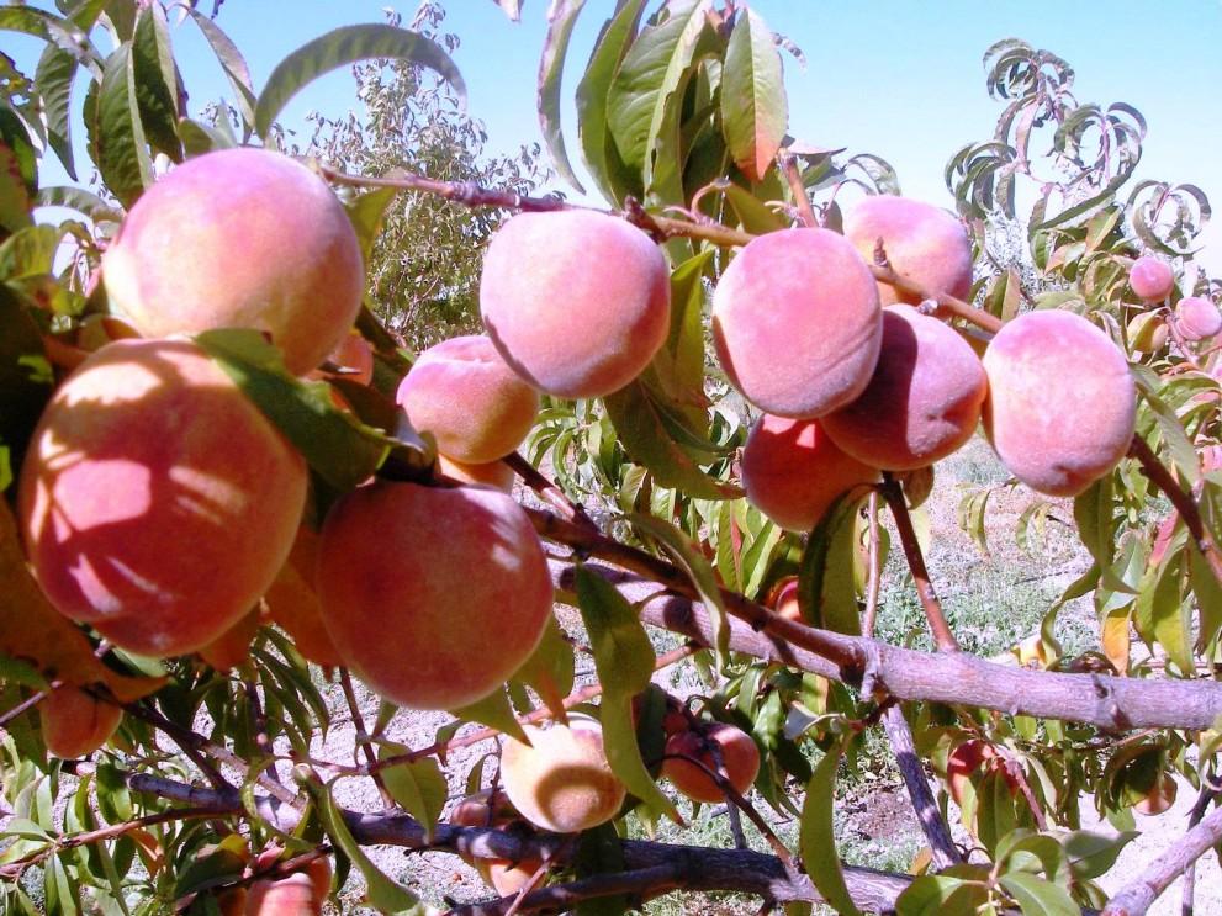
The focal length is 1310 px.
Compute the depth of the green leaf @ column 619, row 679 in camera coordinates. In metres, please.
Answer:
0.467 m
The peach @ column 157, row 498 and the green leaf @ column 619, row 679: distance, in metres?
Answer:
0.209 m
Checking: how far is the peach @ column 157, row 498 from my camera right now, in metres?
Answer:
0.303 m
closer to camera: the surface at column 5, row 635 or the surface at column 128, row 371?
Answer:
The surface at column 128, row 371
From where this photo was taken, how far away is the surface at column 828, row 260, in metres?
Answer:
0.450 m
What is the distance between the camera and the surface at column 121, row 477, in metres?
Answer:
0.302 m
How far apart are the surface at column 5, row 635 and the surface at column 128, row 371 in real space, point to point, in metres?
Answer:
0.098 m
